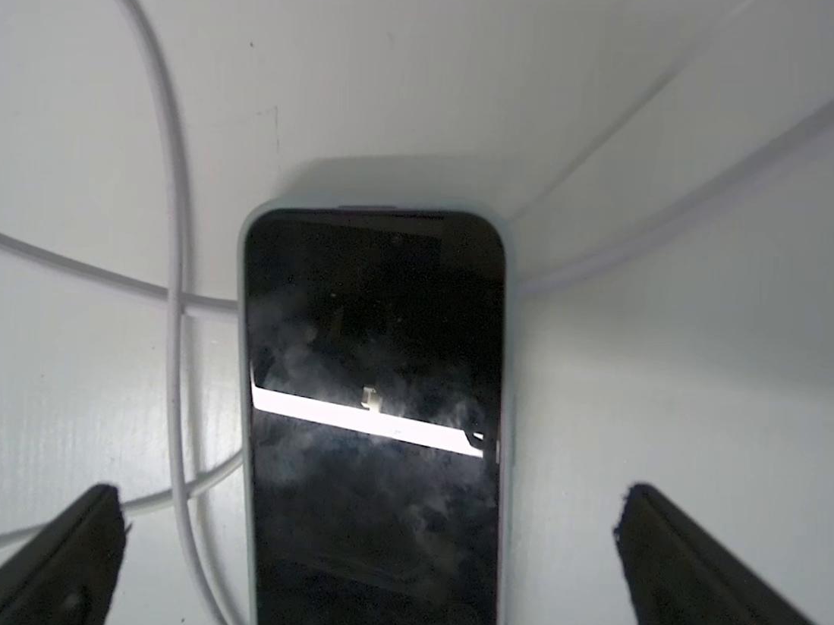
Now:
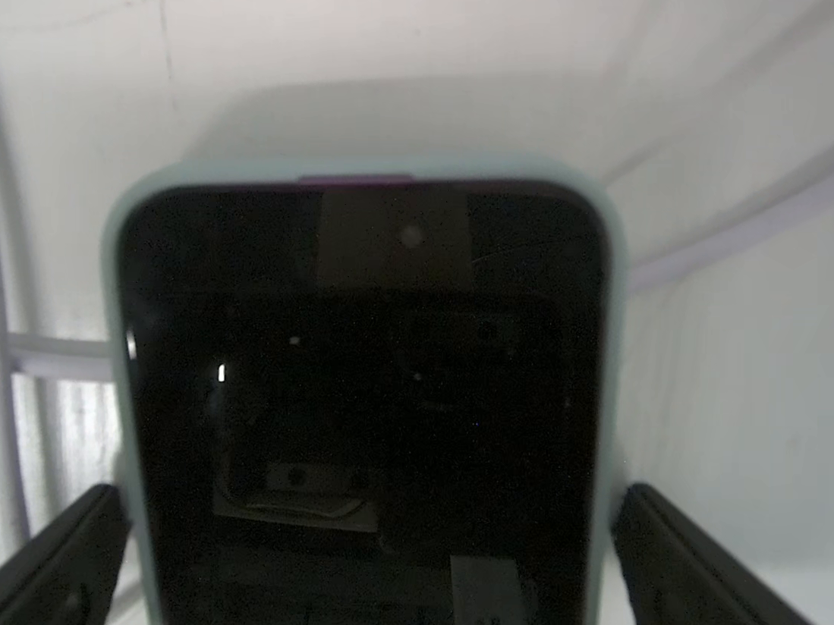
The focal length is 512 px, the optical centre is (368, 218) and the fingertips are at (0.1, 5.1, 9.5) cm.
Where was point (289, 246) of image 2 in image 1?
[336, 252]
